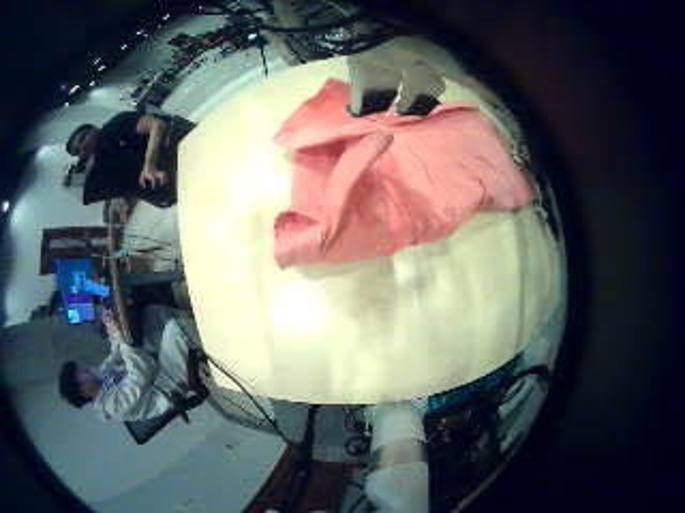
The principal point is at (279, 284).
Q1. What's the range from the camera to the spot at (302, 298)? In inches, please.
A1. 9.7 in

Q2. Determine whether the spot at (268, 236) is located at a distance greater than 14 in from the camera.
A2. no

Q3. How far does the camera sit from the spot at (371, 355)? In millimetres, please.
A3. 210 mm

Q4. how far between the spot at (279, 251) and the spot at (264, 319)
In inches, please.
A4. 7.1 in

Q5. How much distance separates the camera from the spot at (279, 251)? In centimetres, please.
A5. 13.0 cm

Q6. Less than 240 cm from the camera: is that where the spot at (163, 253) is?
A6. yes

